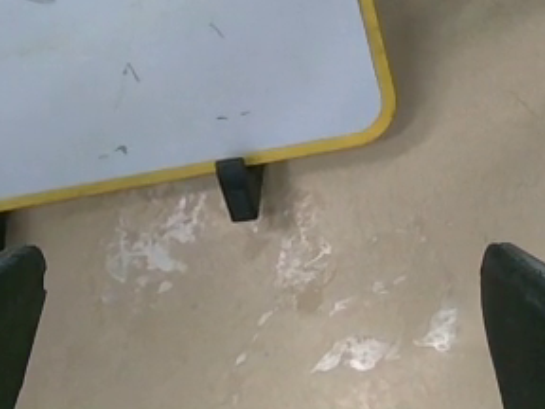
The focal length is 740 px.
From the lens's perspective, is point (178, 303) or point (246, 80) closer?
point (246, 80)

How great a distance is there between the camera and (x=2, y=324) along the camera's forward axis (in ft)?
0.430

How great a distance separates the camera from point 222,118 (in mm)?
332

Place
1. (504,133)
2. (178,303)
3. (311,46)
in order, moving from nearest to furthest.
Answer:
(311,46) → (504,133) → (178,303)

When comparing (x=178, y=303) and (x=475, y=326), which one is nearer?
(x=475, y=326)

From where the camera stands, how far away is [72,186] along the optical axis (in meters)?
0.365

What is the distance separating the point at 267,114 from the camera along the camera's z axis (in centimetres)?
32.7

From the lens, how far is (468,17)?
339 millimetres

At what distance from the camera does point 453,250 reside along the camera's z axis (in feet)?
1.092

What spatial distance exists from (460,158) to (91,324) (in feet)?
0.671

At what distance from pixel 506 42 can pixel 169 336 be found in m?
0.216

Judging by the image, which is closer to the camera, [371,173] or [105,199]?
[371,173]

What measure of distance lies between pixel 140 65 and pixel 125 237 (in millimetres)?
99

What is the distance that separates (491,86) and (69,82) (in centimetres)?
19.5

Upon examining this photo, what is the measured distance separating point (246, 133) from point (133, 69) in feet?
0.192

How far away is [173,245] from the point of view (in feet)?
1.238

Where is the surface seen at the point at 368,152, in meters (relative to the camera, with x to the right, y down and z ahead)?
(0.046, -0.025, 0.349)

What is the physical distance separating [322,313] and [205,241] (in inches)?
2.72

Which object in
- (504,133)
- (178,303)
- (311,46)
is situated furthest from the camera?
(178,303)

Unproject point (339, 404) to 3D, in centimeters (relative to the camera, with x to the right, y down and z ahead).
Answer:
(3.1, 9.0, 34.4)

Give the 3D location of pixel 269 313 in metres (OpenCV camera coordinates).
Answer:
(-0.001, 0.051, 0.358)

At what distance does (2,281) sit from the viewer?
0.131 metres

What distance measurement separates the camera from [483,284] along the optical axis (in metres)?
0.148
